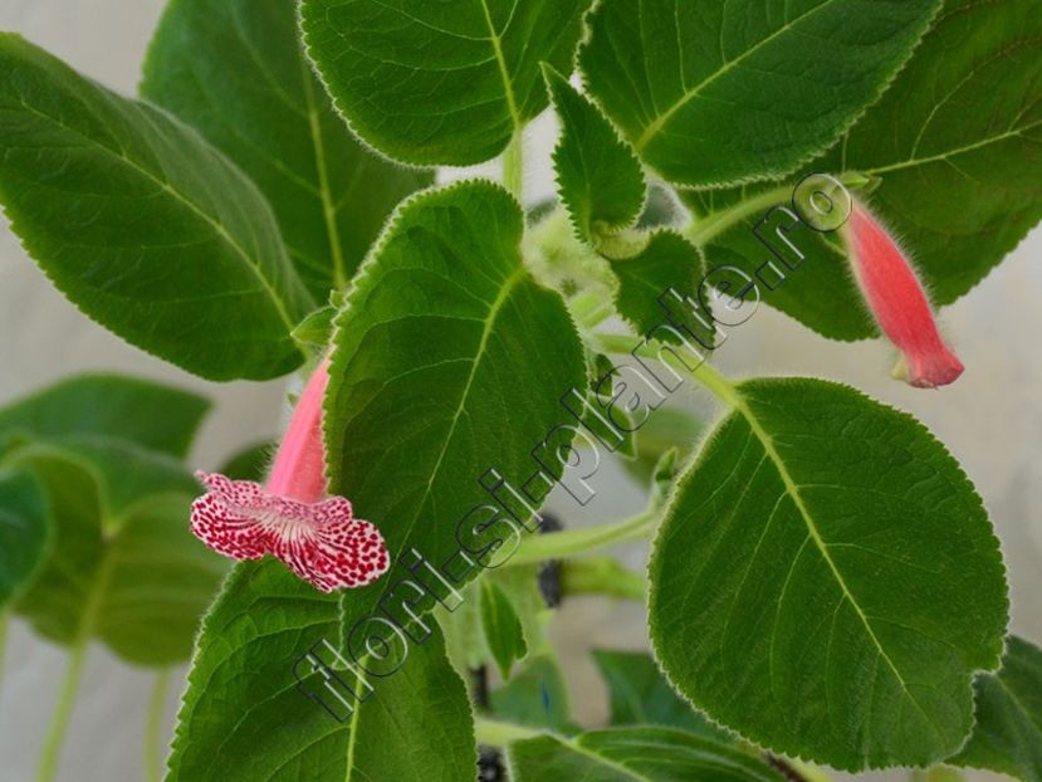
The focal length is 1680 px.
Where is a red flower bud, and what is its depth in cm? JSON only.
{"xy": [899, 303], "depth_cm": 27.5}
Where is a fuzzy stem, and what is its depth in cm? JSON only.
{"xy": [753, 208], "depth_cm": 31.7}
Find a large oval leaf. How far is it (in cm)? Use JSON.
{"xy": [830, 580], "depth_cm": 29.6}
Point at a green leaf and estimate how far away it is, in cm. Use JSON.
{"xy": [446, 366], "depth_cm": 25.7}
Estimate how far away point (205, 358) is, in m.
0.34
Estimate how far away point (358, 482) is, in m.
0.25
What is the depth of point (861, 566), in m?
0.29
